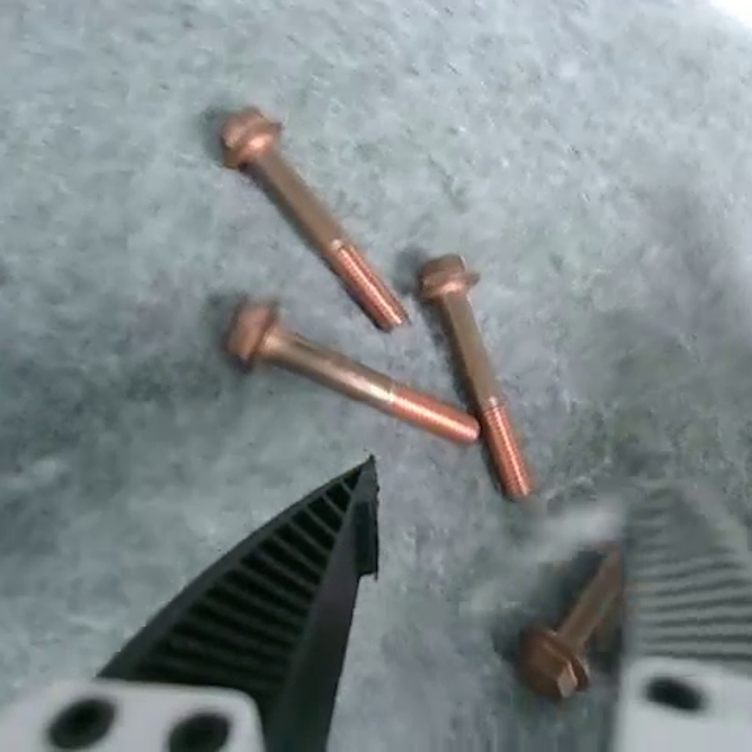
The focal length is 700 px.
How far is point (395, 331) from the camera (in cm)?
21.2
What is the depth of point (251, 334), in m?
0.176
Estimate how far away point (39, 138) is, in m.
0.188
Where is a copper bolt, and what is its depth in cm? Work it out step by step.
Position in the image: (249, 137)
Edge pixels: (229, 120), (396, 297)
Apparent size = √((396 − 229)² + (297 − 120)²) = 243 px
Real size ≈ 6.8 cm
Distance from the camera = focal length × real size / apparent size = 700 × 6.8 / 243 = 19.6 cm
